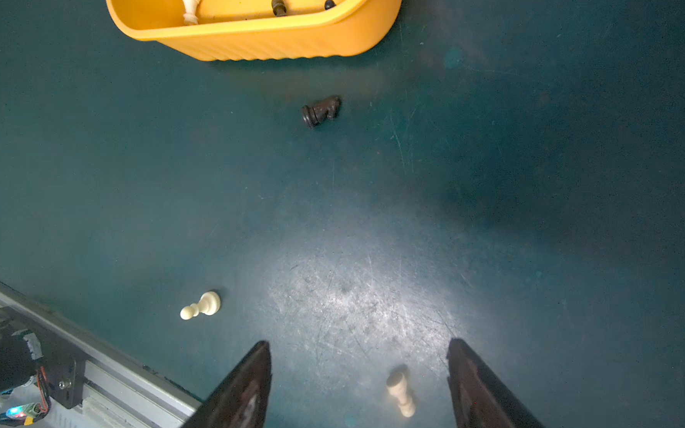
Do you think the spot at pixel column 166, row 83 or the spot at pixel column 267, row 254 is closer to the camera?
the spot at pixel column 267, row 254
Is the spot at pixel column 424, row 425 farther from the camera than the spot at pixel column 150, row 54, or is it the other way around?
the spot at pixel column 150, row 54
Find the depth of the spot at pixel column 229, row 233. [cm]
26.6 cm
